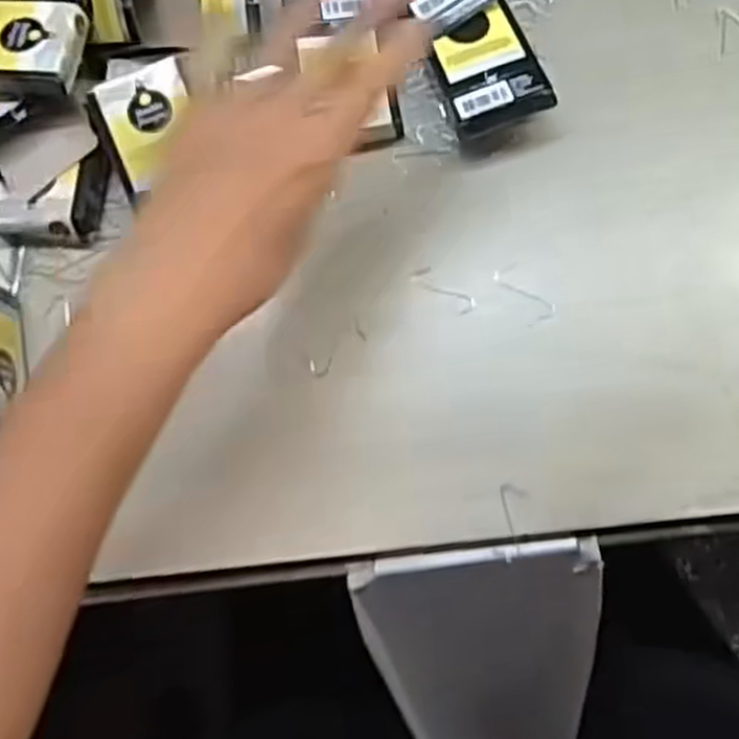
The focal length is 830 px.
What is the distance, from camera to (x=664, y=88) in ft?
1.457

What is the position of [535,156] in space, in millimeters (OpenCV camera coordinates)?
(93, -120, 444)

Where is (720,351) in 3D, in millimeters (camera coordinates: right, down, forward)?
(177, -12, 413)

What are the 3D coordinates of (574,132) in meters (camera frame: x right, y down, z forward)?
(0.117, -0.135, 0.446)

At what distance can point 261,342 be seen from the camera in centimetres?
43.1

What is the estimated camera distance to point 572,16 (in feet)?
1.492

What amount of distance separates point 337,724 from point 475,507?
0.970ft

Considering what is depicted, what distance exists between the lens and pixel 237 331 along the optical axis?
1.419 feet

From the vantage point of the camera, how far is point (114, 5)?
17.00 inches

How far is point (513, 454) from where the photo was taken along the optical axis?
418mm

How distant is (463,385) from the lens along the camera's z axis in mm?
427

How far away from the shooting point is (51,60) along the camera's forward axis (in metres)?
0.425

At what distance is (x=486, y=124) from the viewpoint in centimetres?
42.5
